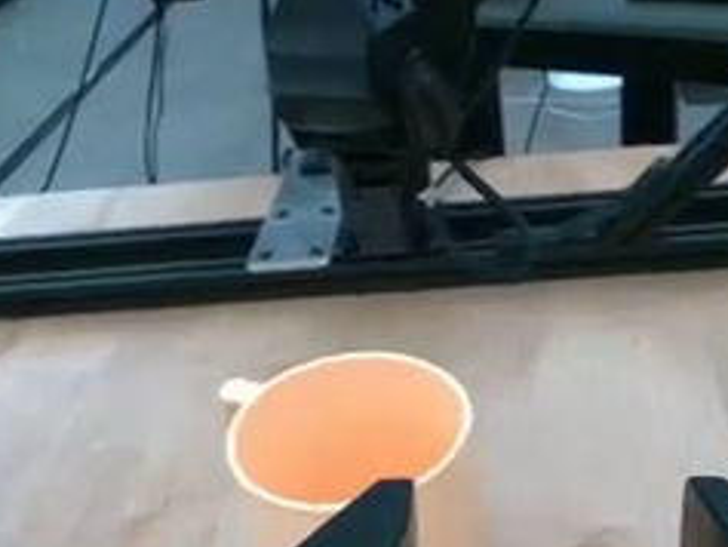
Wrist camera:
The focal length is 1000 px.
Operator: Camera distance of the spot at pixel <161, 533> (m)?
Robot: 0.443 m
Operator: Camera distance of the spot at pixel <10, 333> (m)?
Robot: 0.617 m
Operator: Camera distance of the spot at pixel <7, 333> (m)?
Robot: 0.618 m
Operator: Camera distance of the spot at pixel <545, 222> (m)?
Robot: 0.607 m
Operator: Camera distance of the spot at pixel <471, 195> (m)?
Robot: 0.675 m
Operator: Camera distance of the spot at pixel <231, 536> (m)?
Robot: 0.434 m
